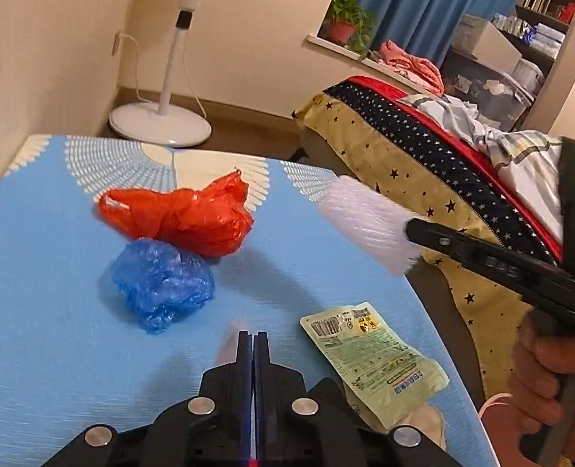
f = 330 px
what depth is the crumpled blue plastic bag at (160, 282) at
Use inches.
8.6
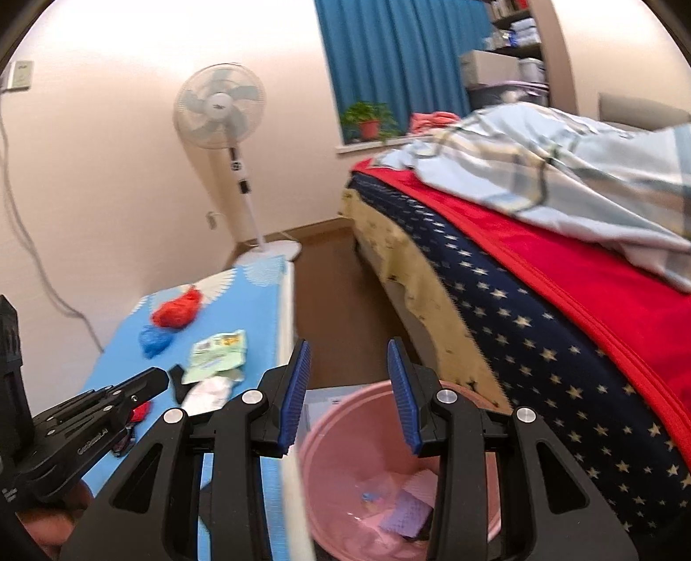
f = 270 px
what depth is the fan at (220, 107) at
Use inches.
36.2
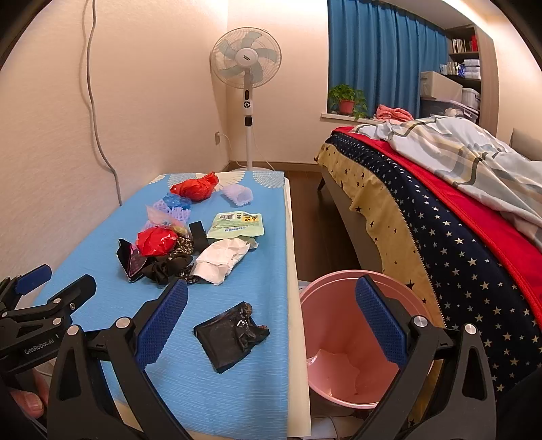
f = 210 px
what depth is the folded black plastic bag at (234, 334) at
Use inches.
8.3
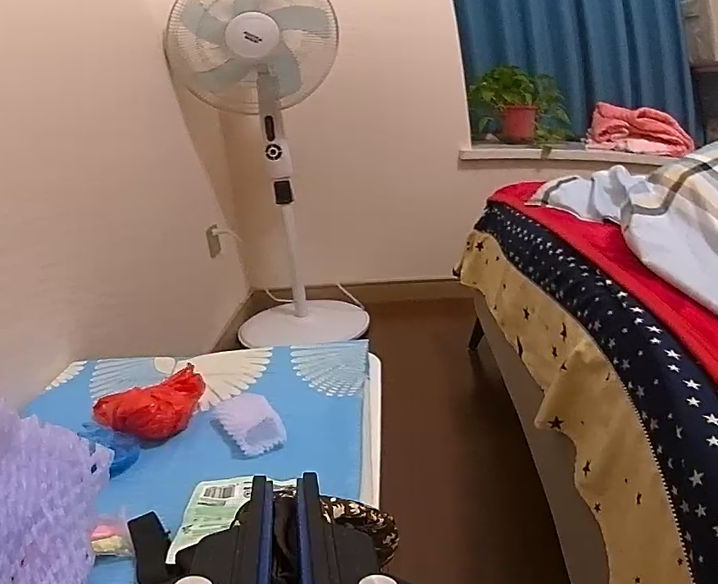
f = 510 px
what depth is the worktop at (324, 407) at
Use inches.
20.6
